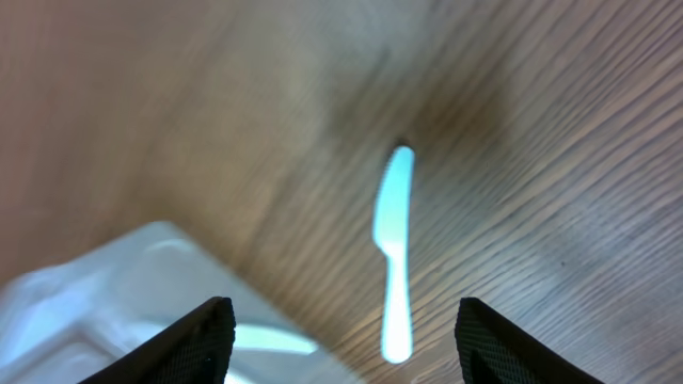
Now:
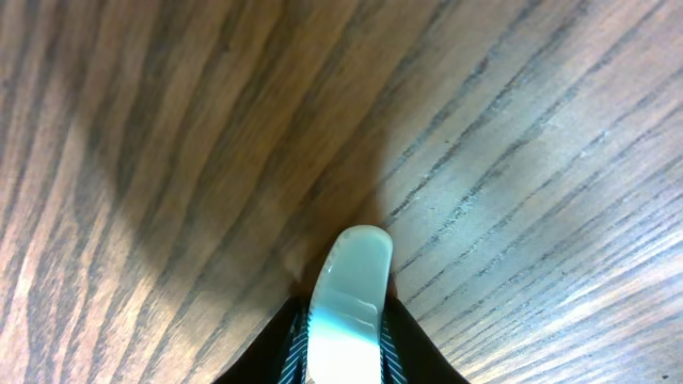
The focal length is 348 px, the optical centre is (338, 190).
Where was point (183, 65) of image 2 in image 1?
[367, 94]
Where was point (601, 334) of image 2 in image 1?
[519, 223]
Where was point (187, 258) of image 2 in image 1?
[348, 162]
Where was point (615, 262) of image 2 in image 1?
[513, 179]
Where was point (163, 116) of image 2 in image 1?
[357, 108]
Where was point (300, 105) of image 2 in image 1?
[398, 107]
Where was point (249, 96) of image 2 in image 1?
[384, 104]
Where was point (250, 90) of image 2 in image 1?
[384, 102]
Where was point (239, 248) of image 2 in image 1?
[368, 159]
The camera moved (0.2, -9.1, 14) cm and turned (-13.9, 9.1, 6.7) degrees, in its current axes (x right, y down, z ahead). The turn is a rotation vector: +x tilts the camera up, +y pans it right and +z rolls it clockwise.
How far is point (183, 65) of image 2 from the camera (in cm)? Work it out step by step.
Same point in image 1: (367, 94)
Lens distortion: small
Corrected for the turn = (367, 94) rotated by (13.9, -9.1, -6.7) degrees = (294, -5)
Parallax in x = 294 − 183 = 111 px
Pixels from centre = 294 − 338 = -44 px
Depth = (focal length × move right − pixels from centre × move ahead) ÷ parallax = (348 × 0.2 − (-44) × 14) ÷ 111 = (69.6 − (-616)) ÷ 111 = 685.6 ÷ 111 = 6.2 cm
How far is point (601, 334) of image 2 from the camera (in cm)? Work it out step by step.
Same point in image 1: (519, 223)
Lens distortion: small
Corrected for the turn = (519, 223) rotated by (13.9, -9.1, -6.7) degrees = (453, 122)
Parallax in y = 122 − 334 = -212 px
Pixels from centre = 122 − 190 = -68 px
Depth = (focal length × move down − pixels from centre × move ahead) ÷ parallax = (348 × (-9.1) − (-68) × 14) ÷ (-212) = (-3166.8 − (-952)) ÷ (-212) = -2214.8 ÷ (-212) = 10.4 cm
